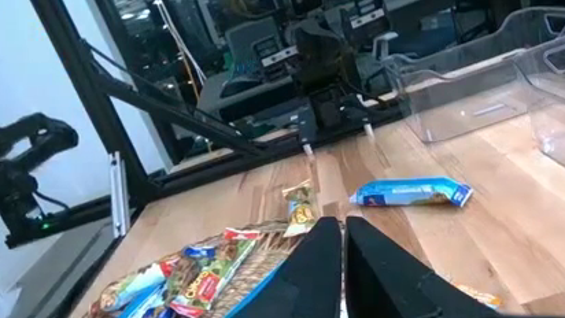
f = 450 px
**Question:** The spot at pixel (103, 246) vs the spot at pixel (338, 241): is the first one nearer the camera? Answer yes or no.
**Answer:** No.

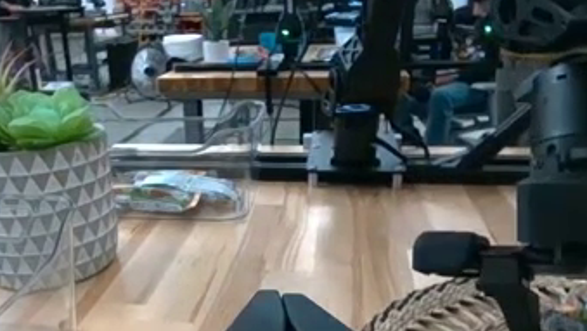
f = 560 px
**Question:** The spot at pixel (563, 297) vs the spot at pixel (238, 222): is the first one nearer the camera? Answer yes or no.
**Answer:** Yes.

